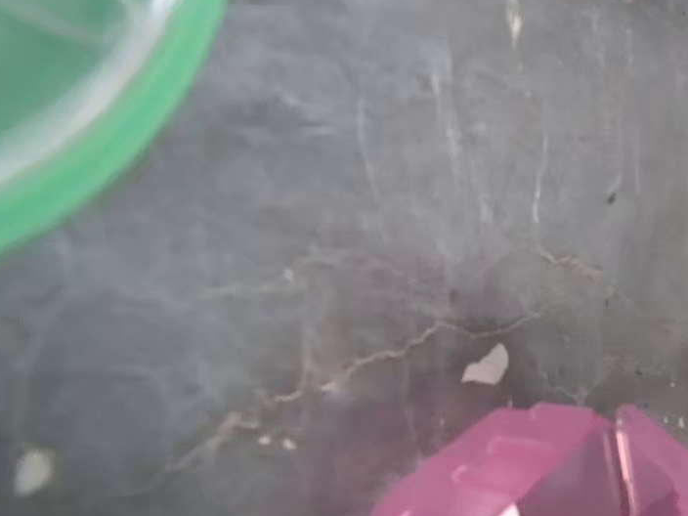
Q1. If I'm looking through this camera, how far away is the spot at (x=676, y=480), in centimeters?
A1. 8.0cm

Q2. Please verify whether the lens is less than 4cm from the spot at (x=317, y=455). (yes/no)
A2. no

Q3. Find which of the spot at (x=658, y=134) and the spot at (x=432, y=272) lies farther from the camera.
A3. the spot at (x=658, y=134)

